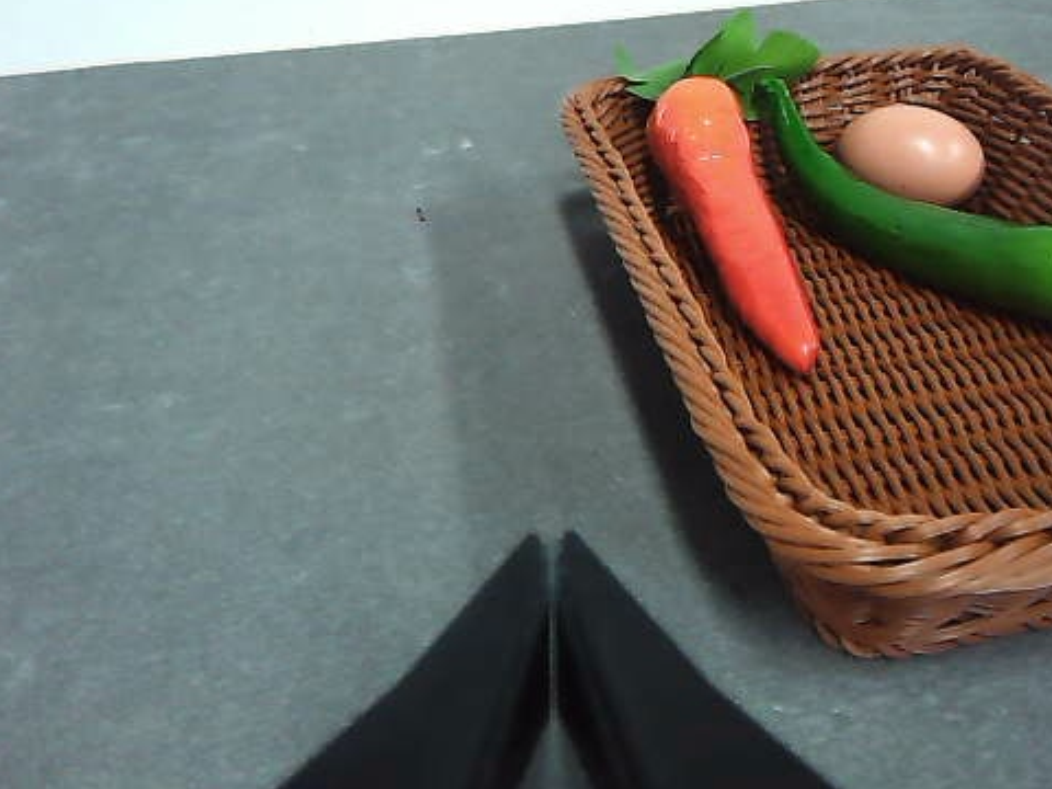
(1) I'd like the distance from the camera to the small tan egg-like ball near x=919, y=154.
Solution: 16 inches.
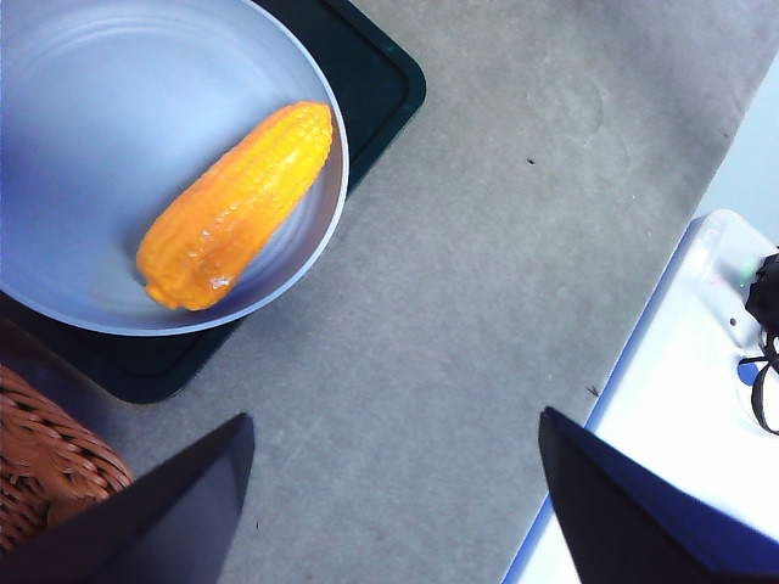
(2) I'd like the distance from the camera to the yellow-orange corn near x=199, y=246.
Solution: 11 inches.
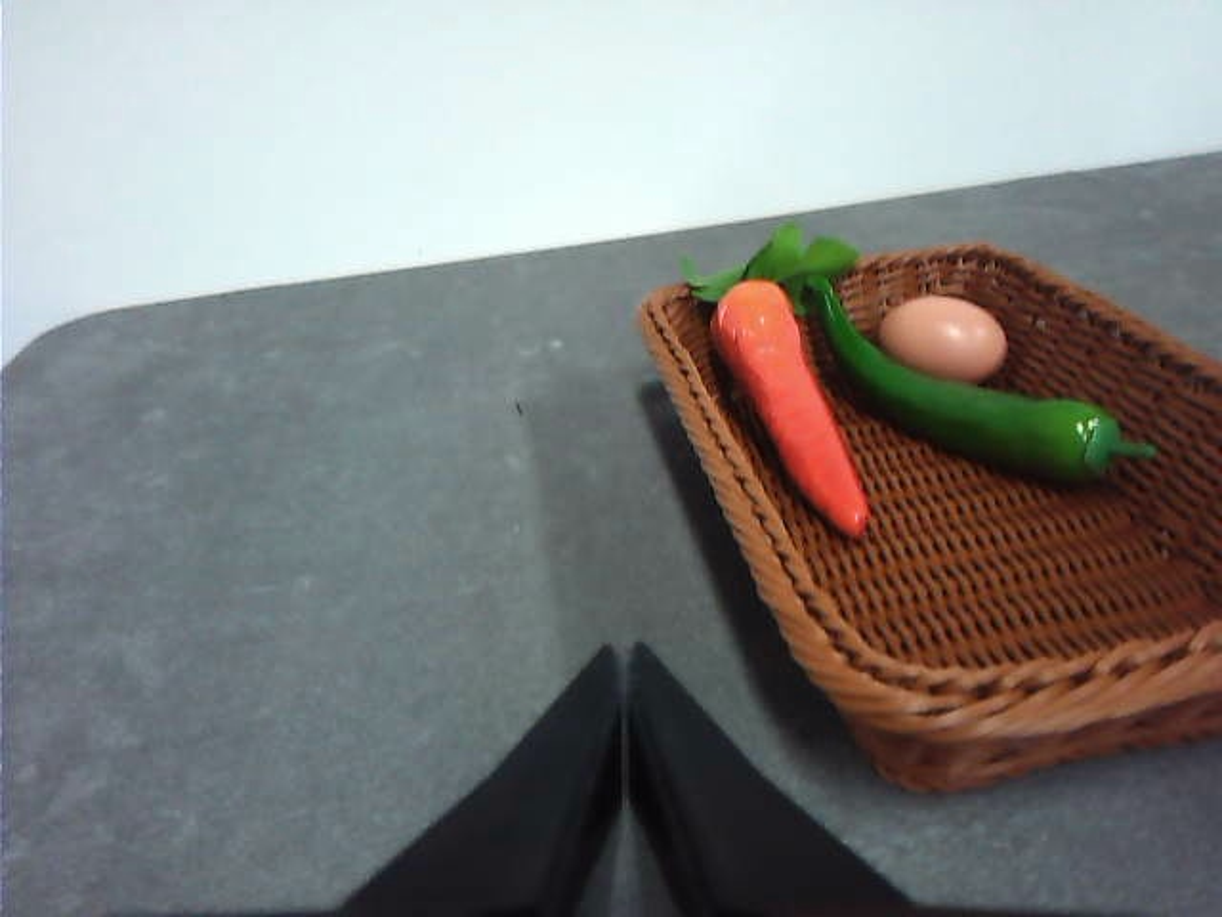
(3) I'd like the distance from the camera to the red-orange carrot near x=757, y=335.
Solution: 15 inches.
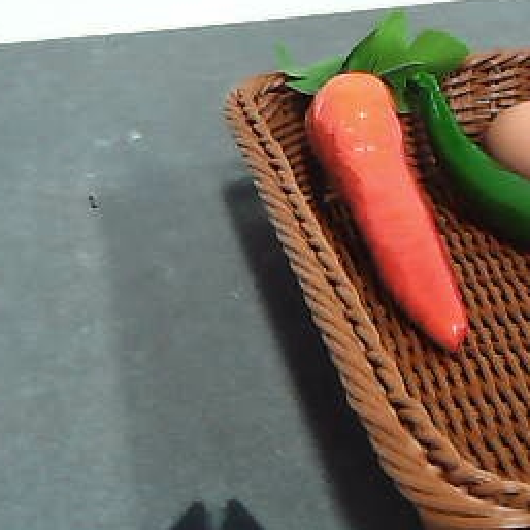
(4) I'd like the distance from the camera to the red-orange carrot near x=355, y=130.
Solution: 15 inches.
